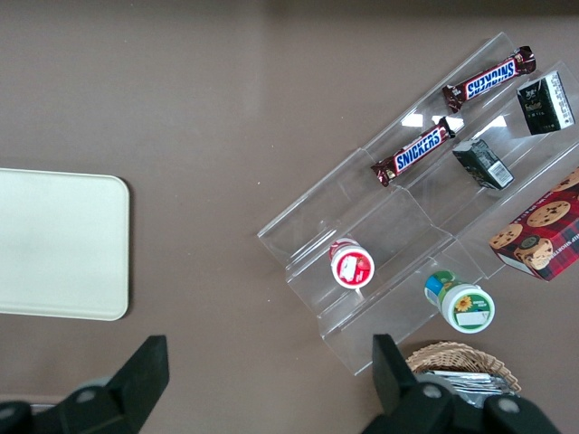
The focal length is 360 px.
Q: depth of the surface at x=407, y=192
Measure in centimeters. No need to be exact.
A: ~59 cm
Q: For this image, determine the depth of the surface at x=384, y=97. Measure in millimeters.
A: ~583 mm
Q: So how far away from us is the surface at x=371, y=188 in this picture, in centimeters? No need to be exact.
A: ~60 cm
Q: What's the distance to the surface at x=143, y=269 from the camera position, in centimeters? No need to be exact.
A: ~63 cm
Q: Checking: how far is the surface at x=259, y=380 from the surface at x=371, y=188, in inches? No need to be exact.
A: ~16 in
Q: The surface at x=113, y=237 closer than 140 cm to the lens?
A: Yes
